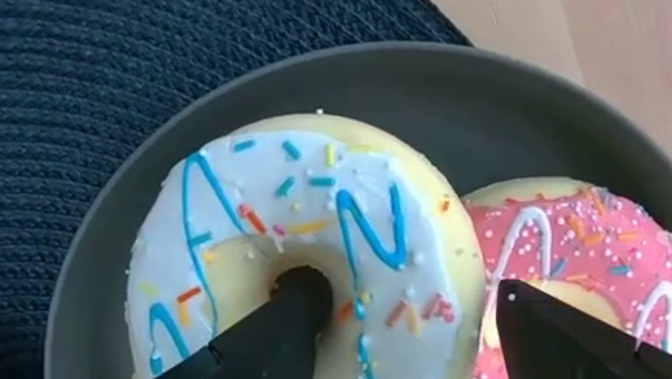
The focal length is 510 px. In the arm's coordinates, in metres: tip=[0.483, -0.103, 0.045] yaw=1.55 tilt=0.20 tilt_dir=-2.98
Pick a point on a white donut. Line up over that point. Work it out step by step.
White donut: at (407, 274)
Where the gripper would land: (419, 310)
Error right in the image ≈ -0.003 m
Error up in the image ≈ 0.010 m
Image right, in the arm's axes = (cos(yaw), sin(yaw)) = (cos(1.55), sin(1.55)) = (0.021, 1.000)
Image up, in the arm's axes = (-sin(yaw), cos(yaw)) = (-1.000, 0.021)
Move = error right × image right + error up × image up = -0.003 × (0.021, 1.000) + 0.010 × (-1.000, 0.021) = (-0.010, -0.003) m
New position = tip + move = (0.483, -0.103) + (-0.010, -0.003) = (0.473, -0.106) m
Length of the move = √((-0.010)² + (-0.003)²) = 0.010 m
Lined up before the move (within 0.02 m)? 0.010 < 0.02, so yes
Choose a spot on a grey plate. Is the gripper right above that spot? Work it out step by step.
Grey plate: at (110, 256)
Where the gripper would land: (419, 310)
Error right in the image ≈ -0.088 m
Error up in the image ≈ 0.003 m
Image right, in the arm's axes = (cos(yaw), sin(yaw)) = (cos(1.55), sin(1.55)) = (0.021, 1.000)
Image up, in the arm's axes = (-sin(yaw), cos(yaw)) = (-1.000, 0.021)
Move = error right × image right + error up × image up = -0.088 × (0.021, 1.000) + 0.003 × (-1.000, 0.021) = (-0.005, -0.088) m
New position = tip + move = (0.483, -0.103) + (-0.005, -0.088) = (0.478, -0.191) m
Length of the move = √((-0.005)² + (-0.088)²) = 0.088 m
Lined up (within 0.02 m)? 0.088 ≥ 0.02, so no
